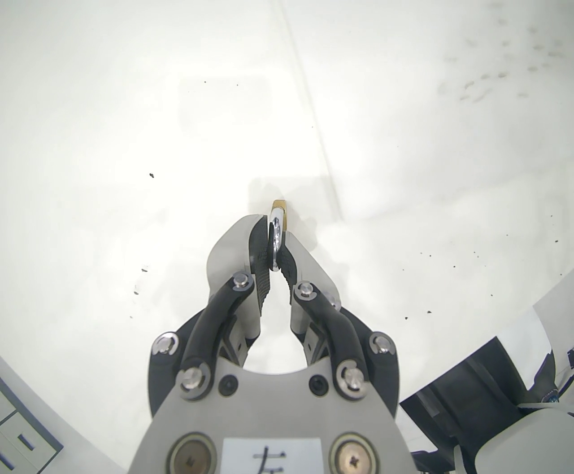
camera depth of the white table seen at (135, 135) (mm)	159
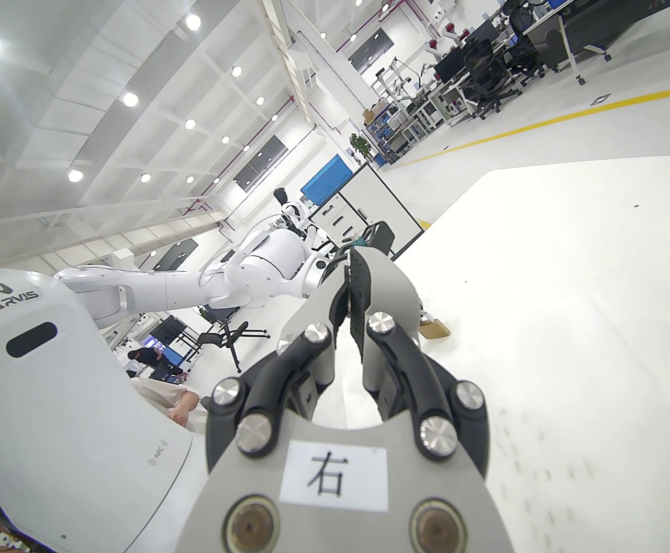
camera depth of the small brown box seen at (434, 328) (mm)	376
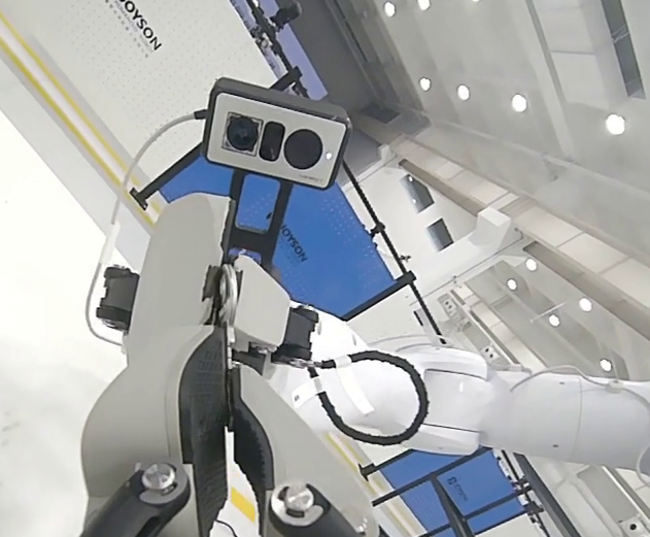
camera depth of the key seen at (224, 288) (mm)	136
